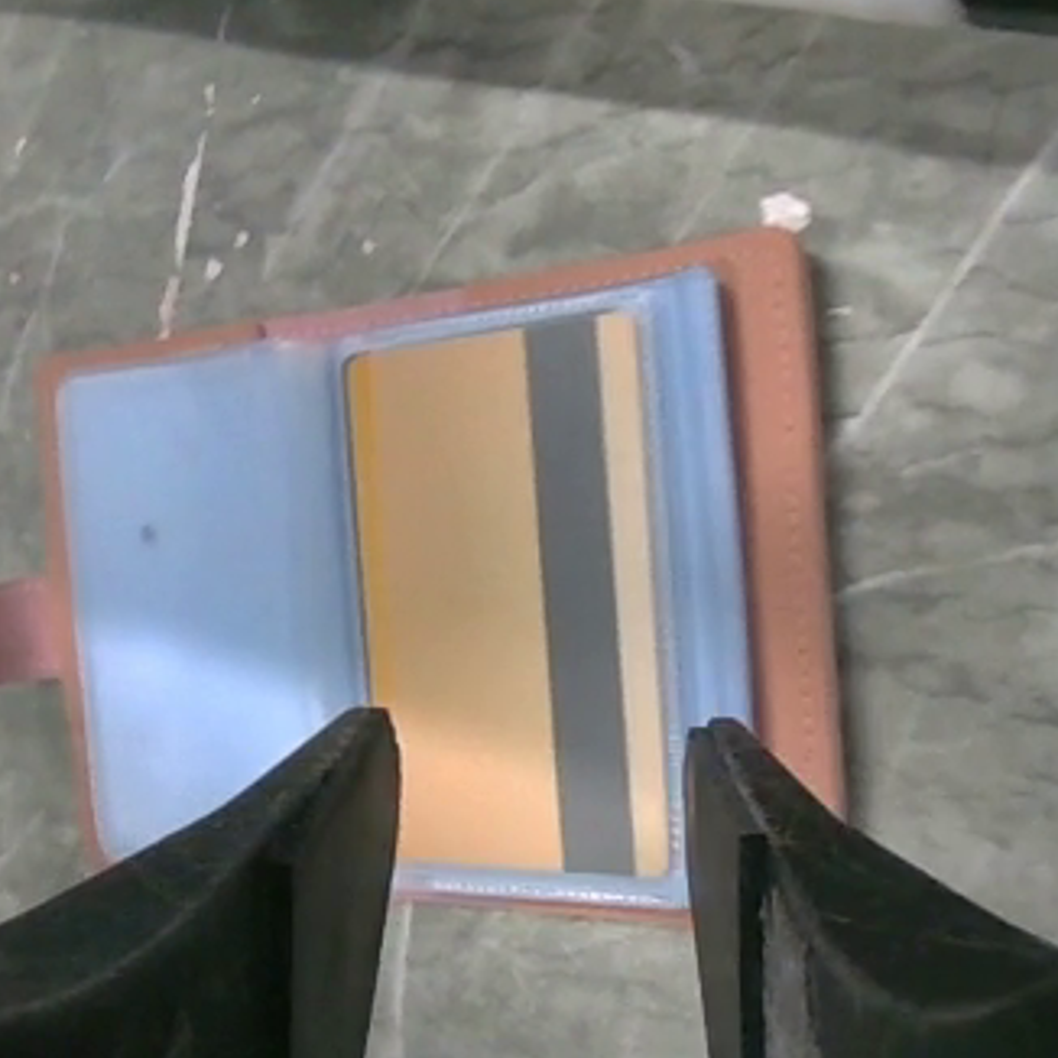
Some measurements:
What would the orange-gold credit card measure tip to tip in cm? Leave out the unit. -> 8.6
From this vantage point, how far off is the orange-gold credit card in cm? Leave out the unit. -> 20.3
